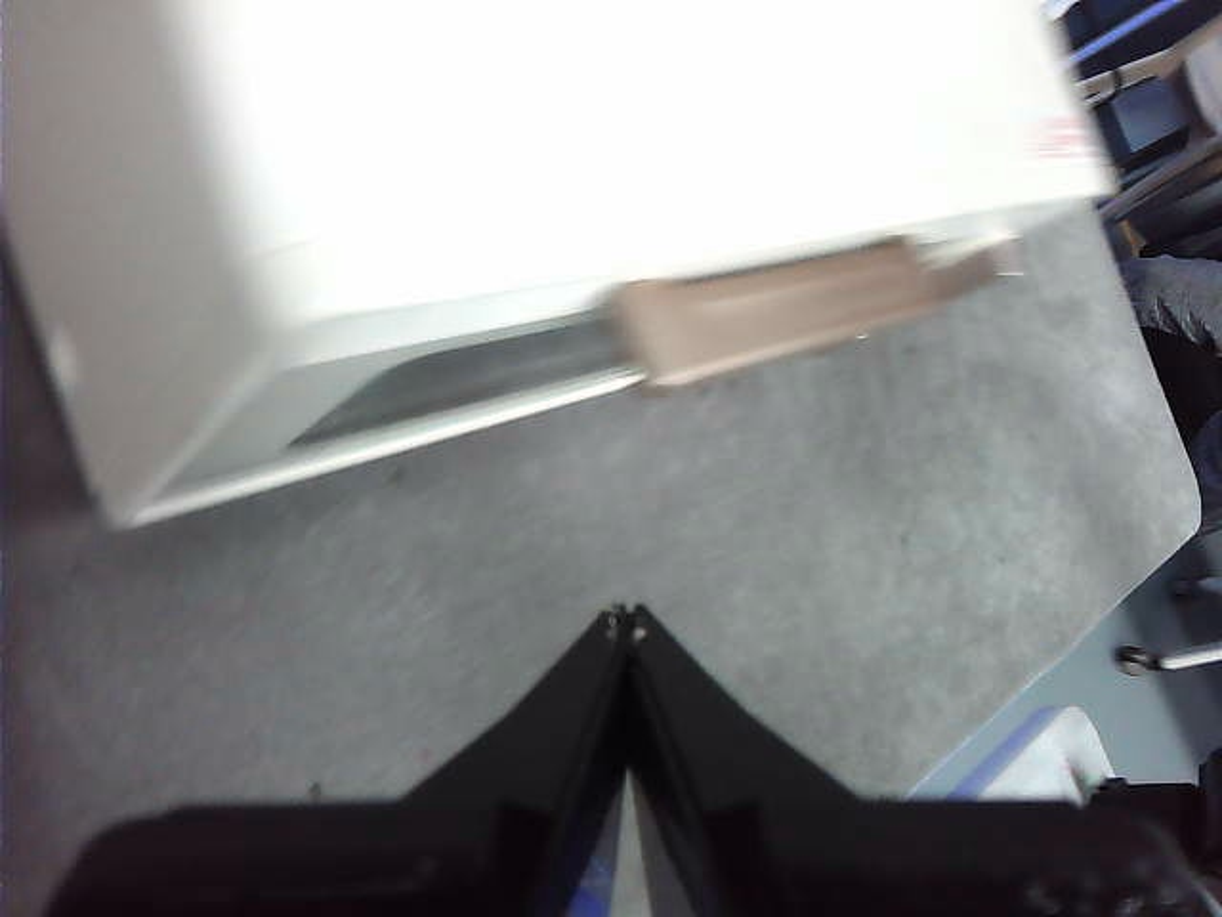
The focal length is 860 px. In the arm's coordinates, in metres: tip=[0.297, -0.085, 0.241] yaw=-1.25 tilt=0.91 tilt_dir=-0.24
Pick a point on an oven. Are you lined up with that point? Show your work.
Oven: pixel (575, 213)
Where the gripper would land if lowered vertically: (248, 752)
Error right in the image ~ 0.004 m
Error up in the image ~ 0.097 m
Image right, in the arm's axes = (cos(yaw), sin(yaw)) = (cos(-1.25), sin(-1.25)) = (0.315, -0.949)
Image up, in the arm's axes = (-sin(yaw), cos(yaw)) = (0.949, 0.315)
Move = error right * image right + error up * image up = 0.004 * (0.315, -0.949) + 0.097 * (0.949, 0.315) = (0.093, 0.027) m
New position = tip + move = (0.297, -0.085) + (0.093, 0.027) = (0.390, -0.058) m
Length of the move = sqrt(0.093**2 + 0.027**2) = 0.097 m
Lined up (within 0.02 m)? 0.097 >= 0.02, so no
